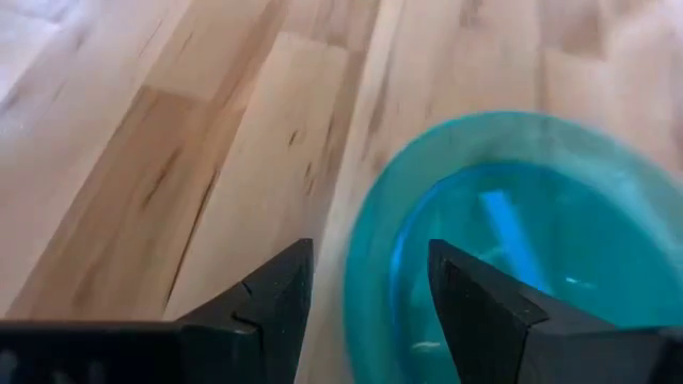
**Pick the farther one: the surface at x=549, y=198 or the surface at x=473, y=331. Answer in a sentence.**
The surface at x=549, y=198 is deeper.

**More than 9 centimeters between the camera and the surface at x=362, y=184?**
Yes.

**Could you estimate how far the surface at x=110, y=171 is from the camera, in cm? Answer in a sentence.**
The depth is 13.0 centimeters.

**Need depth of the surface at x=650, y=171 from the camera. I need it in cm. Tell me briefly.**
17.1 centimeters.

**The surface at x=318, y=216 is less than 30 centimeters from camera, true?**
Yes.

